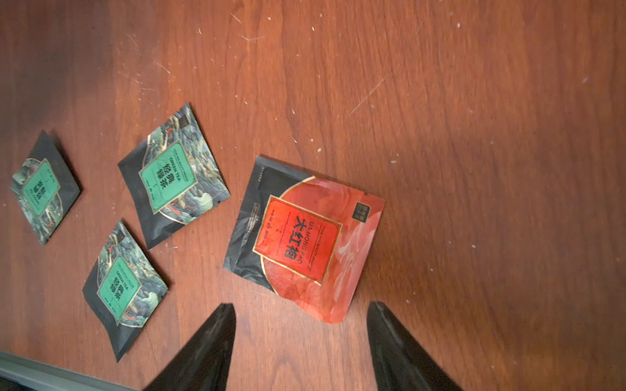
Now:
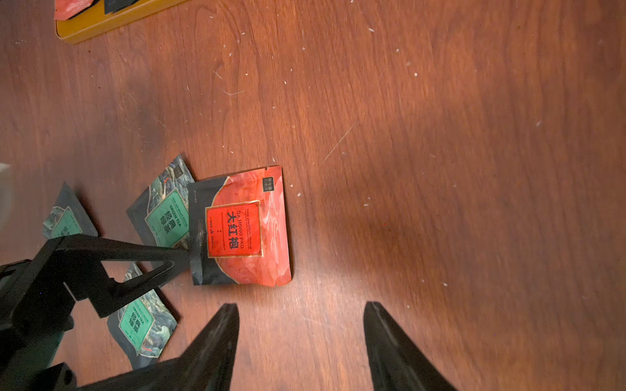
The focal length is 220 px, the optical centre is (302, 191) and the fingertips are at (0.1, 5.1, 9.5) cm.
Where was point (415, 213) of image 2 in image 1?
[447, 171]
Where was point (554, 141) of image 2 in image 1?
[600, 99]
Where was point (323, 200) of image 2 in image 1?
[346, 156]
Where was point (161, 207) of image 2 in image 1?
[160, 159]
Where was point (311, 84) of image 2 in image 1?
[343, 31]
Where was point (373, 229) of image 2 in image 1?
[399, 187]
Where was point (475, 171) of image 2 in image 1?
[515, 128]
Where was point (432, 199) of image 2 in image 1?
[466, 157]
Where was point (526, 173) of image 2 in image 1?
[567, 130]
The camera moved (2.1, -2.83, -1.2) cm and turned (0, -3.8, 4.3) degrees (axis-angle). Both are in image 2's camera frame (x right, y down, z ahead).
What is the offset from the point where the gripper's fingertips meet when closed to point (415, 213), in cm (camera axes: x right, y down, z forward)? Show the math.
In image 1: (447, 171)
Lens distortion: small
With the camera's turn undone = (447, 171) rotated by (0, 3.8, -4.3) degrees = (467, 158)
Parallax in y = 158 - 213 = -55 px
Pixels from centre = 158 - 191 = -33 px
Depth = (focal length * move down - pixels from centre * move ahead) / parallax = (220 * (-2.83) - (-33) * (-1.2)) / (-55) = (-622.6 - 39.6) / (-55) = -662.2 / (-55) = 12.0 cm
Right of the camera = (x - centre x) * depth / focal length = (415 - 302) * 12.0 / 220 = 6.2 cm
Down from the camera = (y - centre y) * depth / focal length = (213 - 191) * 12.0 / 220 = 1.2 cm
Offset = (right, down, depth) - fingertips = (6.2, 1.2, 12.0) - (0.1, 5.1, 9.5) = (6.1, -3.9, 2.5) cm
Is that point where the fingertips would close? no
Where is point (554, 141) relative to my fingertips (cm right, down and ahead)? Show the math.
In image 1: (600, 99)
Lens distortion: small
With the camera's turn undone = (600, 99) rotated by (0, 3.8, -4.3) degrees = (637, 65)
Parallax in x = 637 - 554 = 83 px
Pixels from centre = 637 - 302 = 335 px
Depth = (focal length * move right - pixels from centre * move ahead) / parallax = (220 * 2.1 - 335 * (-1.2)) / 83 = (462 - (-402)) / 83 = 864 / 83 = 10.4 cm
Right of the camera: about 12.0 cm
Down from the camera: about -2.2 cm
Offset = (right, down, depth) - fingertips = (12.0, -2.2, 10.4) - (0.1, 5.1, 9.5) = (11.9, -7.3, 0.9) cm
Is that point where the fingertips would close? no
